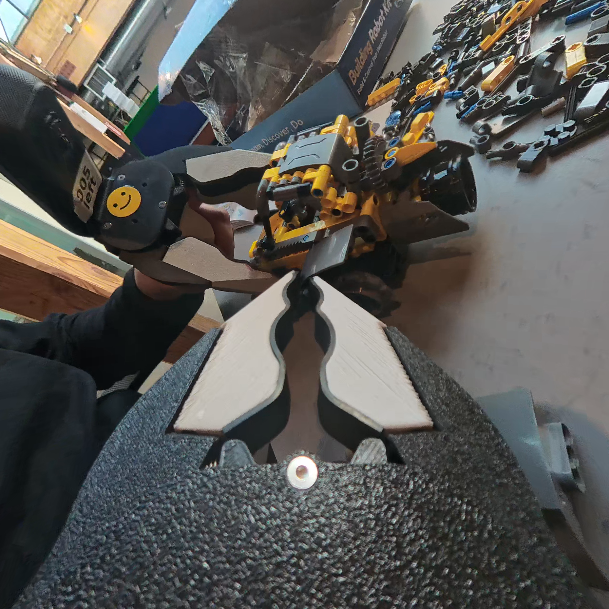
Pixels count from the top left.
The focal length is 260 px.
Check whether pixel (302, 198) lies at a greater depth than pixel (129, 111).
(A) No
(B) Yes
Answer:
(A)
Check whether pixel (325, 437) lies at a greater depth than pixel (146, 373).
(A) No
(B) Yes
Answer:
(A)
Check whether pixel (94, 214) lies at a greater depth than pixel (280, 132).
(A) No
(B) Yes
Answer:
(A)
